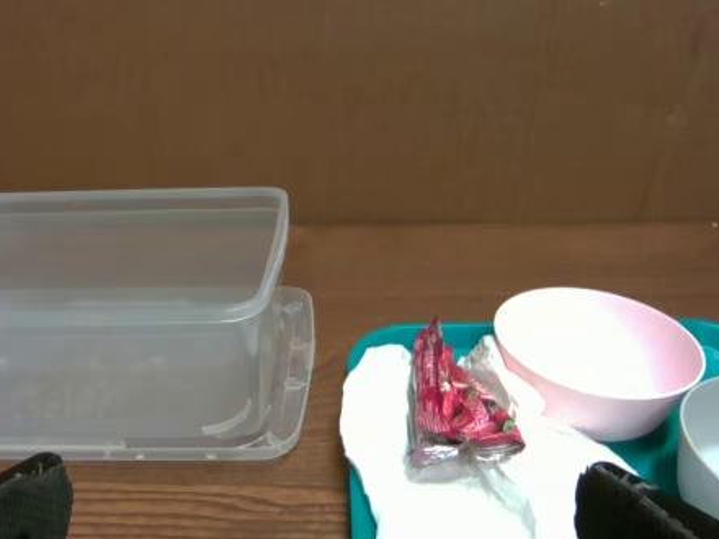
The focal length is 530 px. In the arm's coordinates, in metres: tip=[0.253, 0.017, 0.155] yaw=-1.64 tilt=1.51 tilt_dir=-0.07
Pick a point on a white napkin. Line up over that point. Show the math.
White napkin: at (509, 503)
Going straight down, the gripper lands: below the picture
Error right in the picture ≈ 0.090 m
Error up in the picture ≈ 0.113 m
Picture right, in the arm's axes = (cos(yaw), sin(yaw)) = (cos(-1.64), sin(-1.64)) = (-0.069, -0.998)
Picture up, in the arm's axes = (-sin(yaw), cos(yaw)) = (0.998, -0.069)
Move = error right × picture right + error up × picture up = 0.090 × (-0.069, -0.998) + 0.113 × (0.998, -0.069) = (0.107, -0.098) m
Target = tip + move = (0.253, 0.017) + (0.107, -0.098) = (0.360, -0.081) m
Distance to move = √(0.107² + (-0.098)²) = 0.145 m
Lined up to begin with (within 0.02 m)? 0.145 ≥ 0.02, so no
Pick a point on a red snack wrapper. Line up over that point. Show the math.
Red snack wrapper: at (461, 425)
Going straight down, the gripper lands: below the picture
Error right in the picture ≈ 0.074 m
Error up in the picture ≈ 0.158 m
Picture right, in the arm's axes = (cos(yaw), sin(yaw)) = (cos(-1.64), sin(-1.64)) = (-0.069, -0.998)
Picture up, in the arm's axes = (-sin(yaw), cos(yaw)) = (0.998, -0.069)
Move = error right × picture right + error up × picture up = 0.074 × (-0.069, -0.998) + 0.158 × (0.998, -0.069) = (0.153, -0.085) m
Target = tip + move = (0.253, 0.017) + (0.153, -0.085) = (0.406, -0.068) m
Distance to move = √(0.153² + (-0.085)²) = 0.175 m
Lined up to begin with (within 0.02 m)? 0.175 ≥ 0.02, so no
